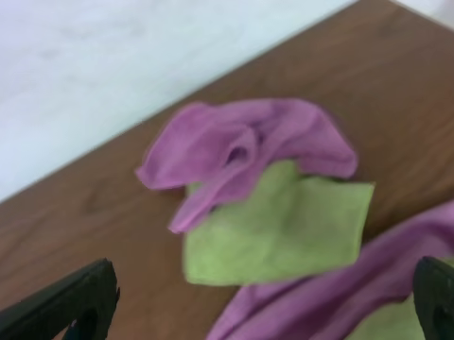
If the gripper moves 10 centimeters in the direction it points, is it still short of the cloth near x=216, y=147, or not?
1) No 2) Yes

2

Relative to the gripper, is the cloth near x=216, y=147 on the left?
1) No 2) Yes

2

